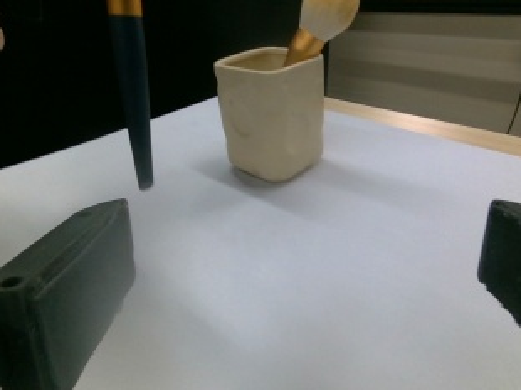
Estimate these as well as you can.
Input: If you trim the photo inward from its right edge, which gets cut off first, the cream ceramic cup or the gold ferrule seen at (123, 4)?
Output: The cream ceramic cup.
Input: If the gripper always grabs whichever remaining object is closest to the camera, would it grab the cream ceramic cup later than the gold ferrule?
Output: Yes.
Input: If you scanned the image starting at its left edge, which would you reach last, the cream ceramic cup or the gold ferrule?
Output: The cream ceramic cup.
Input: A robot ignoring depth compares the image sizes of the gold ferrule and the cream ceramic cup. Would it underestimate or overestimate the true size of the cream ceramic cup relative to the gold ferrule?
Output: Underestimate.
